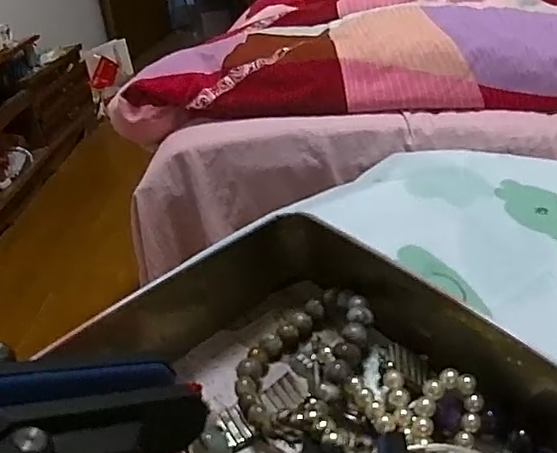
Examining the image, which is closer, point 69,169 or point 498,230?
point 498,230

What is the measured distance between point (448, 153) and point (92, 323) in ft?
0.839

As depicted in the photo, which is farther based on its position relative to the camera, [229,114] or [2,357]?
[229,114]

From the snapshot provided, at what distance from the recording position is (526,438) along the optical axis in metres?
0.148

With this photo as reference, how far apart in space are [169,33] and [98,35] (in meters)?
0.983

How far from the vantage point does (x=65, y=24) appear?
2657 millimetres

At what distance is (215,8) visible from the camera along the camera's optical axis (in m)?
4.256

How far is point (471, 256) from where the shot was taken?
242 mm

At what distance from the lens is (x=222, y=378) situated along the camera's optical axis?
0.197 metres

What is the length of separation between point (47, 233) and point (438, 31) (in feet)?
4.313

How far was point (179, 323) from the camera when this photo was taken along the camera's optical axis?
195mm

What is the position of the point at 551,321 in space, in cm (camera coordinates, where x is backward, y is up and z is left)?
(-20.4, -3.9, -12.0)

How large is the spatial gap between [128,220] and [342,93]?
960 millimetres

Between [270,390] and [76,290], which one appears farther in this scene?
[76,290]

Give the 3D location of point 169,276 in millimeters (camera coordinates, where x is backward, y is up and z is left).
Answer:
(-179, -17, 38)

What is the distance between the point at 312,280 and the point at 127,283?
114.0 cm

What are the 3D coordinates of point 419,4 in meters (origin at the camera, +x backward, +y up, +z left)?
(-0.842, 0.402, -0.233)

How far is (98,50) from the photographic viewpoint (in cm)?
274.8

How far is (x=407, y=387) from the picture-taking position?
0.535 ft

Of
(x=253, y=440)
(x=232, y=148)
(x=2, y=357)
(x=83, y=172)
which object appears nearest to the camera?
(x=2, y=357)

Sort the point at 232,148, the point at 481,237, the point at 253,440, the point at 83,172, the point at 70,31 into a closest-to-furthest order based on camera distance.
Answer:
the point at 253,440 → the point at 481,237 → the point at 232,148 → the point at 83,172 → the point at 70,31

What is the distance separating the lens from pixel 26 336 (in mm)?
1177

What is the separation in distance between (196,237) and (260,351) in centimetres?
66.0
